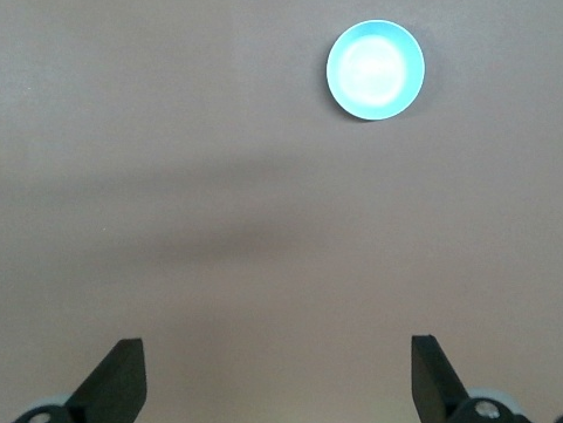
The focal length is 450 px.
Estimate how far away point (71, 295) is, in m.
0.669
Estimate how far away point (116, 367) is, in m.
0.129
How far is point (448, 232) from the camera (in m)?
0.636
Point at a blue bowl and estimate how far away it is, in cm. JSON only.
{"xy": [373, 65], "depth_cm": 59.4}
